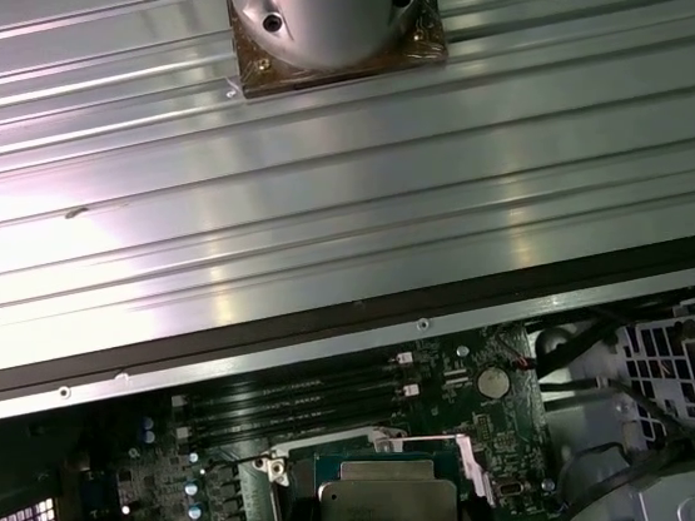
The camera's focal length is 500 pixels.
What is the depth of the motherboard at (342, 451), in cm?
33.0
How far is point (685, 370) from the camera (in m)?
0.270
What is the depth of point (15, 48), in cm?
40.4
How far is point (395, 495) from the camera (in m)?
0.150
